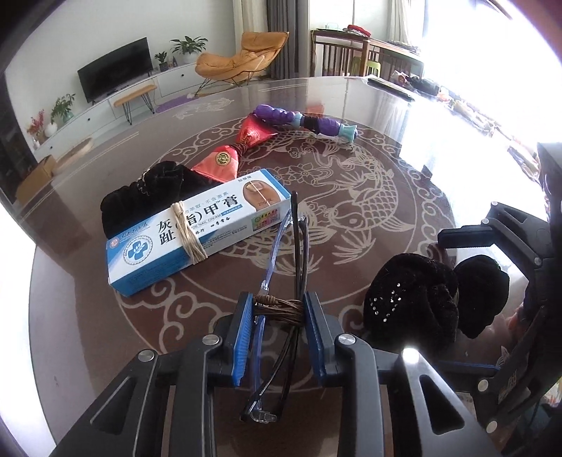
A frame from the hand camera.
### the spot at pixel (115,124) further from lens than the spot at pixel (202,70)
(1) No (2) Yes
2

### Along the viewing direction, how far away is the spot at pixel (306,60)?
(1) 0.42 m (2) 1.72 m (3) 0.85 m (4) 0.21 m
2

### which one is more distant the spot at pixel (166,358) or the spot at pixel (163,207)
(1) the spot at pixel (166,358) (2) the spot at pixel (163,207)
2

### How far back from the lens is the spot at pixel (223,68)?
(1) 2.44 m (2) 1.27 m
2

